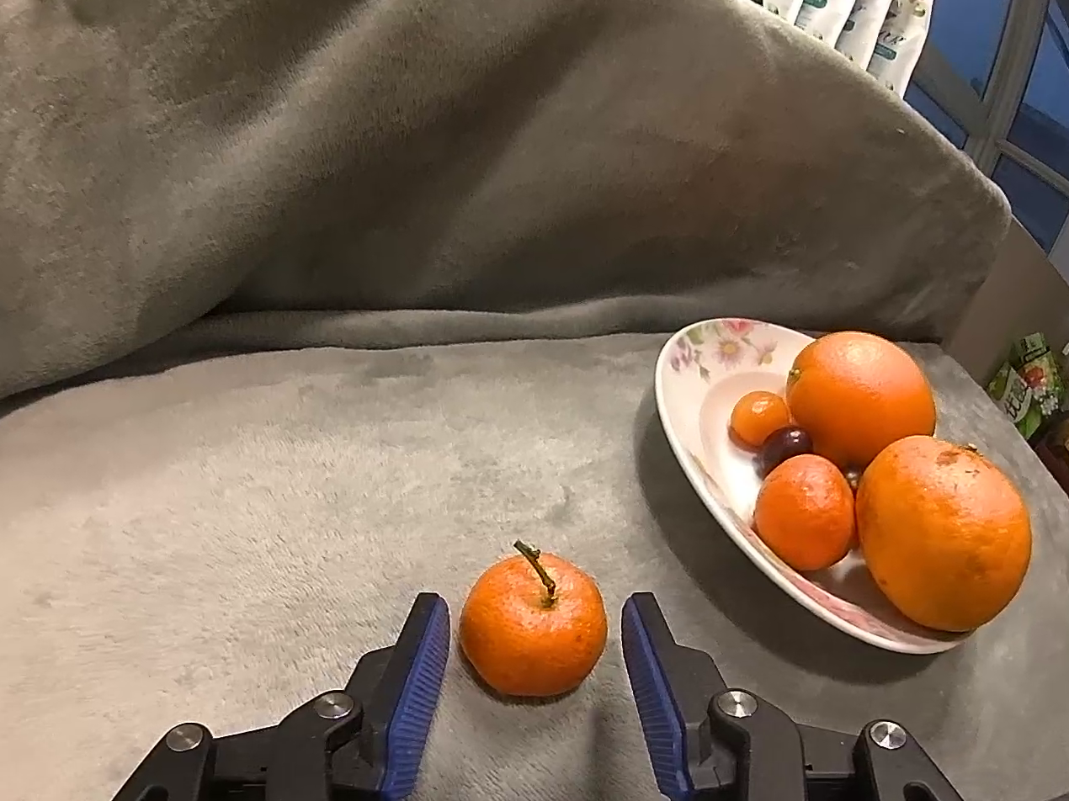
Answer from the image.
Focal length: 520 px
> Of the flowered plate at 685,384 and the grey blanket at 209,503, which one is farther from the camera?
It's the flowered plate.
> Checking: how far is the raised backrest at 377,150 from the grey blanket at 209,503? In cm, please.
I'd say 13.4 centimeters.
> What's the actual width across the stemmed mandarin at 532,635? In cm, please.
Around 3.5 centimeters, I'd say.
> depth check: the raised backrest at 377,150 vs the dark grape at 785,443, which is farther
The dark grape, by depth.
